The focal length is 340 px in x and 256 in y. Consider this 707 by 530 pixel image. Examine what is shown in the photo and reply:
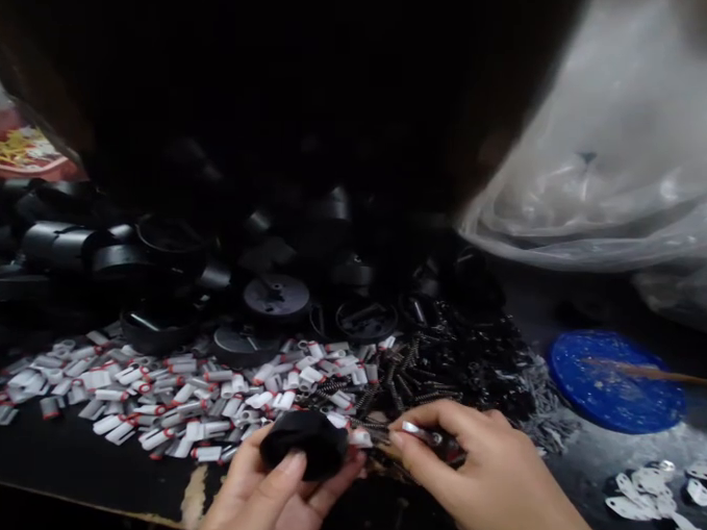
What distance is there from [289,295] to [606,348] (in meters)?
0.331

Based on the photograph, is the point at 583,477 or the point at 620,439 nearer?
the point at 583,477

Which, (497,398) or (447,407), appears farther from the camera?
(497,398)

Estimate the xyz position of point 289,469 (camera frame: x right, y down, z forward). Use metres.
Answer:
(-0.036, 0.155, 0.170)

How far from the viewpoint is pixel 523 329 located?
347mm

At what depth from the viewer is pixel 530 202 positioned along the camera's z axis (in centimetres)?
34.1

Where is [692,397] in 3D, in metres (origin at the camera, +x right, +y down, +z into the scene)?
(0.325, 0.172, 0.303)

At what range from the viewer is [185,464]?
0.208 metres

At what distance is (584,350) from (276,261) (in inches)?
12.76

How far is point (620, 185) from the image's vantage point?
342 millimetres

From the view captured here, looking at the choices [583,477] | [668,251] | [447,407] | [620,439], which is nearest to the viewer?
[447,407]

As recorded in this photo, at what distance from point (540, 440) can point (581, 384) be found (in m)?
0.083

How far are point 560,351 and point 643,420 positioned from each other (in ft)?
0.319

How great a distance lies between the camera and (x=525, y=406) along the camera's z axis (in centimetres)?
26.5

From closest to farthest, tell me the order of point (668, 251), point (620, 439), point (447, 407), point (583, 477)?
point (447, 407)
point (583, 477)
point (620, 439)
point (668, 251)

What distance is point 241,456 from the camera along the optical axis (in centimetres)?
18.7

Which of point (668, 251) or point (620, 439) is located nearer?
point (620, 439)

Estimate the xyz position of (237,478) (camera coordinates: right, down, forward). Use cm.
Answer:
(-6.8, 16.9, 17.7)

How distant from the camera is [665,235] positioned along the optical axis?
0.990ft

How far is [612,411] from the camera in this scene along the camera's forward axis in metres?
0.278

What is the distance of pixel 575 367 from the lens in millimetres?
303

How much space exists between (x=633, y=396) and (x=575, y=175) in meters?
0.283

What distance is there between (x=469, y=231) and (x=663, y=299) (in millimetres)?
270
